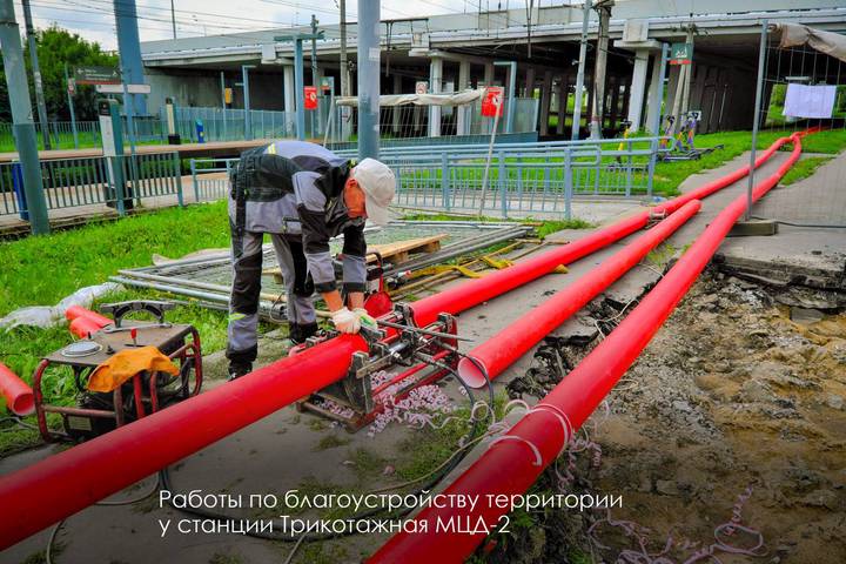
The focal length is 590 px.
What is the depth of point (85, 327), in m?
4.37
